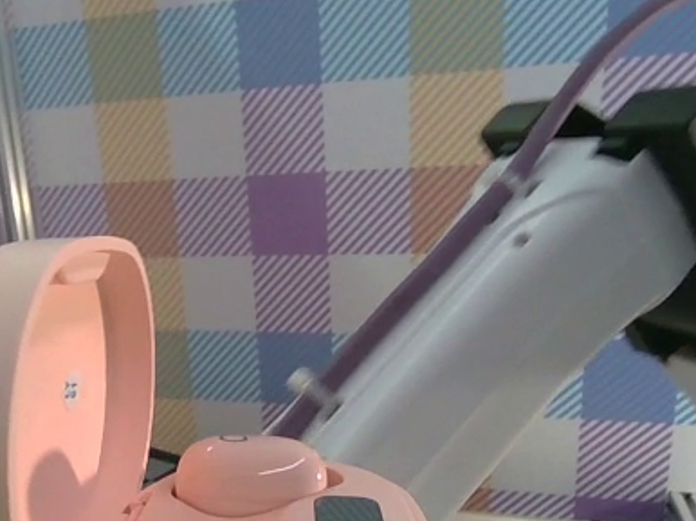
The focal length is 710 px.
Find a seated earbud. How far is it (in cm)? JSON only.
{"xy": [244, 469], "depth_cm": 8.8}
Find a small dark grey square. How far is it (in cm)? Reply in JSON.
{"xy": [343, 520], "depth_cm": 8.4}
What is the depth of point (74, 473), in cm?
9.2
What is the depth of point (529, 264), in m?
0.21
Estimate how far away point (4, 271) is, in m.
0.06
